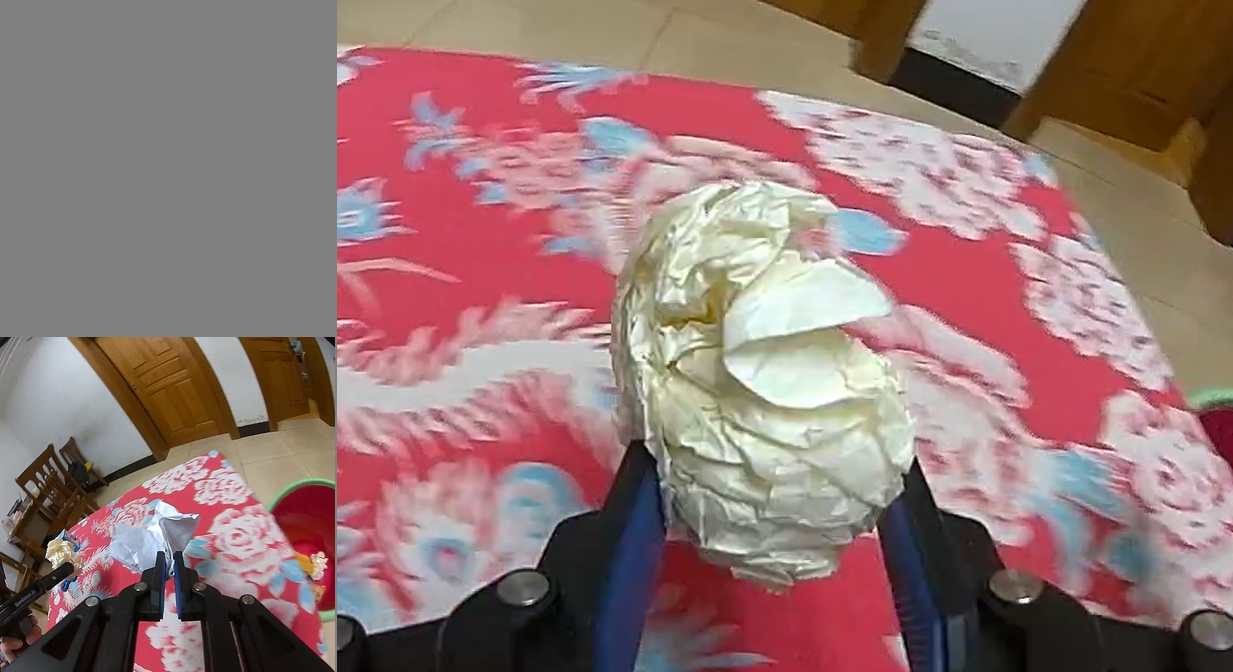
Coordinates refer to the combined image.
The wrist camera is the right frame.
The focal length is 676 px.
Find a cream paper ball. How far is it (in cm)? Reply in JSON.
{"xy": [760, 374], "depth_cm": 10.5}
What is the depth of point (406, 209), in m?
0.24
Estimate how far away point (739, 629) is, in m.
0.18
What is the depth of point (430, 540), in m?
0.17
